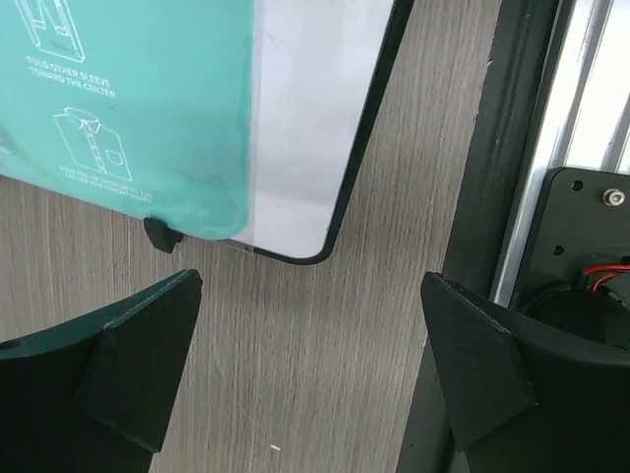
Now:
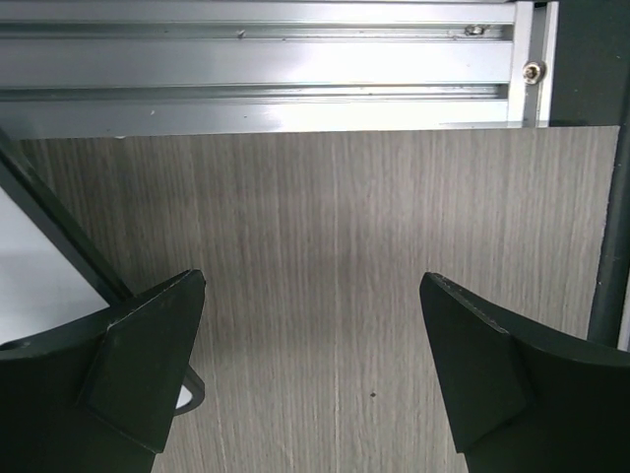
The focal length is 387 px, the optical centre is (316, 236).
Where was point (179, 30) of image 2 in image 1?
out of view
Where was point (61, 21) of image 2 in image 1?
out of view
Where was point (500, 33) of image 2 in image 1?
out of view
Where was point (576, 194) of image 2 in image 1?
[461, 24]
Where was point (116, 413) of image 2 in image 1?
on the gripper
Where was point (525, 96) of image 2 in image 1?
out of view
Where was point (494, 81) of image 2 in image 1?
out of view
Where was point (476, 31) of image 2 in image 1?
out of view
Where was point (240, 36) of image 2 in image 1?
out of view
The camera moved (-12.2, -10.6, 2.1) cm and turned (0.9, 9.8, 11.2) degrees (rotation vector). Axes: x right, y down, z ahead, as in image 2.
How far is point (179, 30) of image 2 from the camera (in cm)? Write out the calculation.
Match in image 1: out of view, so can't triangulate
Depth by eye: about 18.7 cm
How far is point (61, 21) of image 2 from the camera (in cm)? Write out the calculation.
Match in image 1: out of view, so can't triangulate
Depth by eye: about 18.0 cm
